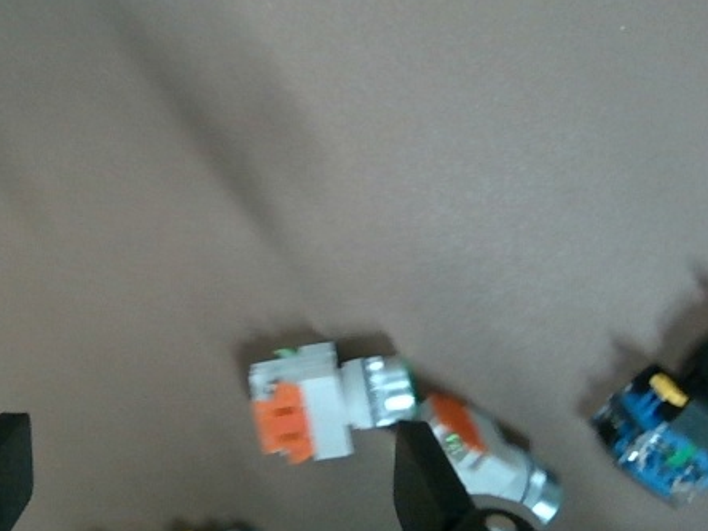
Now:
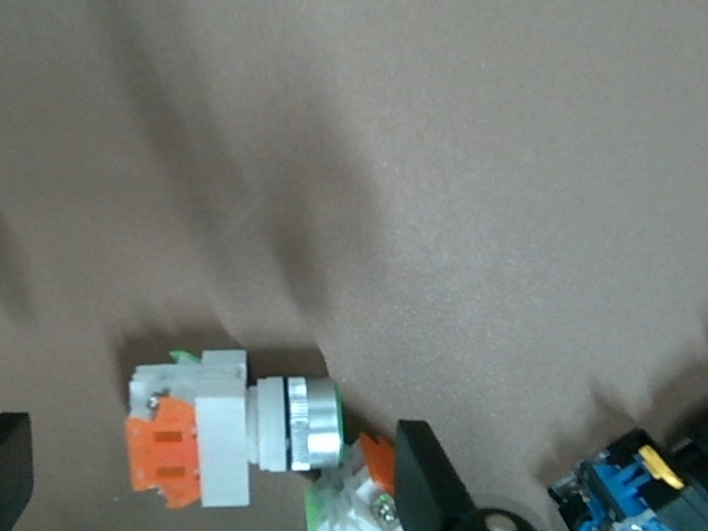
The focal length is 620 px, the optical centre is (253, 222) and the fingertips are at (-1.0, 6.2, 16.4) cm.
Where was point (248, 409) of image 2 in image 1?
[340, 384]
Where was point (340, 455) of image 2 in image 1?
[413, 410]
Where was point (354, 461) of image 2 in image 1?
[427, 413]
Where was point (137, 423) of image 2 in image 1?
[260, 404]
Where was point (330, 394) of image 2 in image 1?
[399, 367]
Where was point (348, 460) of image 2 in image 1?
[421, 412]
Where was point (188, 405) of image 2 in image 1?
[296, 387]
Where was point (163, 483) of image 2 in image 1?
[285, 446]
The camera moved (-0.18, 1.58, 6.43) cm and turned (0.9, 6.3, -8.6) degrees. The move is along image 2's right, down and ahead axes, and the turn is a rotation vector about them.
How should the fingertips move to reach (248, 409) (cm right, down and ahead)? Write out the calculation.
In image 1: (340, 384)
Lens distortion: small, but the point shifts too little to triangulate reliably
Depth ≈ 18.1 cm
Right of the camera = (x − centre x) × depth ÷ focal length = (248 − 253) × 18.1 ÷ 620 = -0.1 cm
Down from the camera = (y − centre y) × depth ÷ focal length = (409 − 222) × 18.1 ÷ 620 = 5.5 cm
From the fingertips = (right, down, depth) − fingertips = (-0.1, 5.5, 18.1) − (-1.0, 6.2, 16.4) = (0.9, -0.7, 1.7) cm
Between the fingers? no
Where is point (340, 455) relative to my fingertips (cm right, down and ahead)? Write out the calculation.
In image 1: (413, 410)
Lens distortion: small
Corrected for the turn = (413, 410) rotated by (-0.9, -6.3, 8.6) degrees = (313, 433)
Shift in x = 313 − 340 = -27 px
Pixels from centre = 313 − 253 = 60 px
Depth = (focal length × move right − pixels from centre × move ahead) ÷ shift = (620 × (-0.18) − 60 × 6.43) ÷ (-27) = (-111.6 − 385.8) ÷ (-27) = -497.4 ÷ (-27) = 18.4 cm
Right of the camera = (x − centre x) × depth ÷ focal length = (340 − 253) × 18.4 ÷ 620 = 2.6 cm
Down from the camera = (y − centre y) × depth ÷ focal length = (455 − 222) × 18.4 ÷ 620 = 6.9 cm
From the fingertips = (right, down, depth) − fingertips = (2.6, 6.9, 18.4) − (-1.0, 6.2, 16.4) = (3.6, 0.7, 2.0) cm
Between the fingers? no
